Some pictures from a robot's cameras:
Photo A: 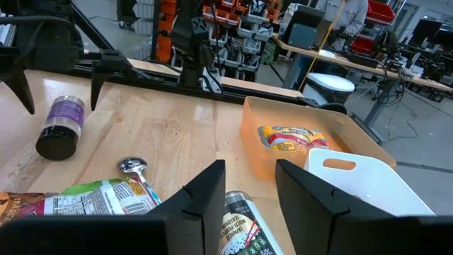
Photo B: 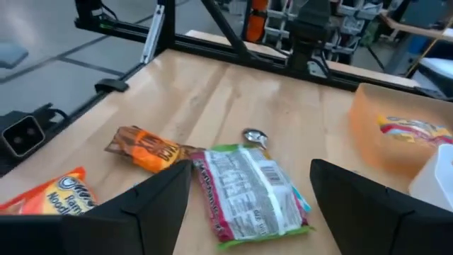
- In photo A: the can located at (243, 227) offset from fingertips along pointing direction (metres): 0.08
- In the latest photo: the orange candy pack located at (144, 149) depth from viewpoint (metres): 0.31
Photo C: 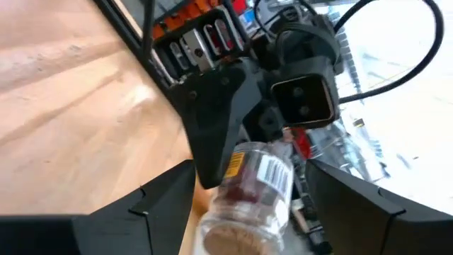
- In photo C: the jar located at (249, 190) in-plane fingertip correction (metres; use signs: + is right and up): (0.00, -0.01)
